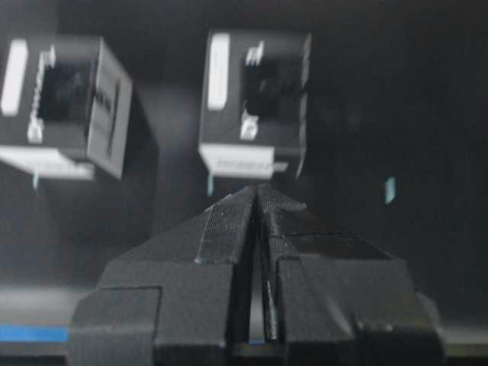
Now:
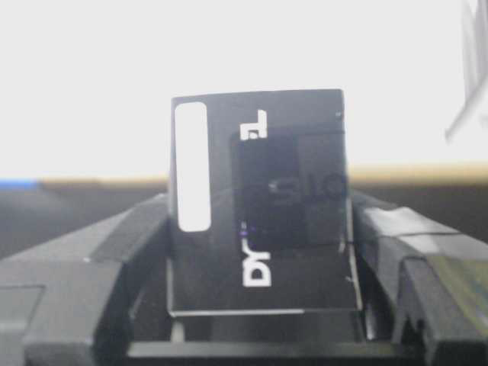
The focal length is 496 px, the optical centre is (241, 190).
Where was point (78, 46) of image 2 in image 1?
out of view
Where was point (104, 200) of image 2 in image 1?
out of view
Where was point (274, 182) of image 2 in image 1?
out of view
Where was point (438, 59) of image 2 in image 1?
out of view
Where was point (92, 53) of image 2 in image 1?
out of view
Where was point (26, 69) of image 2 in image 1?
out of view
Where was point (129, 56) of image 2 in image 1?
out of view
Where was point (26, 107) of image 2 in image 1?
out of view
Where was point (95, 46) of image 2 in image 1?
out of view
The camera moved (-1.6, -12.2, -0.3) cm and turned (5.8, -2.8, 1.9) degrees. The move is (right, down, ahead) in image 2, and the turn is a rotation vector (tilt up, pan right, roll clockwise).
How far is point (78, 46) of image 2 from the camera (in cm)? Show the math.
In image 1: out of view, so can't triangulate
Depth ~ 24.0 cm
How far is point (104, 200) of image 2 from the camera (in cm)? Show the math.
In image 1: out of view, so can't triangulate
Depth ~ 33.2 cm
